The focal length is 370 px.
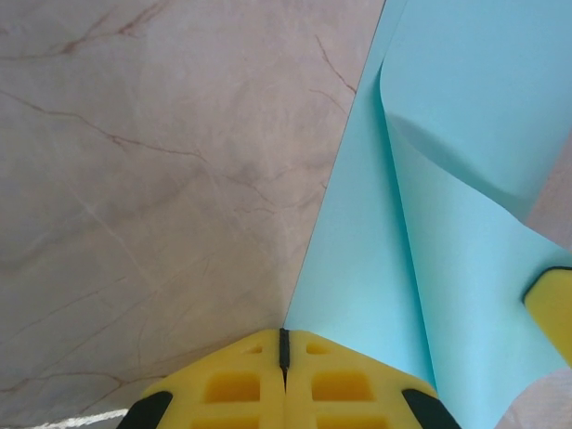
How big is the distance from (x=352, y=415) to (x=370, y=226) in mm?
50

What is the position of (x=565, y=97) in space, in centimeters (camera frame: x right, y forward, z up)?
(9.9, 12.8, 4.2)

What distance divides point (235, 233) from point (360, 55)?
4.7 cm

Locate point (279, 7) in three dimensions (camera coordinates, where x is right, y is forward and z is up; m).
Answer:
(-0.001, 0.066, 0.038)

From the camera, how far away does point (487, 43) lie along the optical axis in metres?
0.098

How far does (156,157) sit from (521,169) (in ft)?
0.412

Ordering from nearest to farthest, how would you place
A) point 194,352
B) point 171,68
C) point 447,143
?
point 171,68, point 194,352, point 447,143

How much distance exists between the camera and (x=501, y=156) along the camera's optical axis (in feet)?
0.394

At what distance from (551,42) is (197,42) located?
11.3 cm

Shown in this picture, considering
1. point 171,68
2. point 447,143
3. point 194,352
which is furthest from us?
point 447,143

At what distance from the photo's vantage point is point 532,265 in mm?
103

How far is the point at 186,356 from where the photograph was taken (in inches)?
3.21

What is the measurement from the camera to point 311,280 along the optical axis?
0.094 meters

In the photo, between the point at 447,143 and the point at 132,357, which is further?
the point at 447,143

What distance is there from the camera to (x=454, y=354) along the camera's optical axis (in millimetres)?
112

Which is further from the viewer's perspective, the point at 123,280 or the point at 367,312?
the point at 367,312

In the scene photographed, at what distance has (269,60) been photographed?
0.069 meters

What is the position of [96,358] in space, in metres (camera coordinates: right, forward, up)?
(-0.037, 0.071, -0.028)

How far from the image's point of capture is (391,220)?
0.099 metres

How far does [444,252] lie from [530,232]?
25 millimetres

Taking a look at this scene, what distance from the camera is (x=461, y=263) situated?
96 millimetres

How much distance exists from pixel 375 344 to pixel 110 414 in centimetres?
7.6

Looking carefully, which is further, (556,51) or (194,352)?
(556,51)
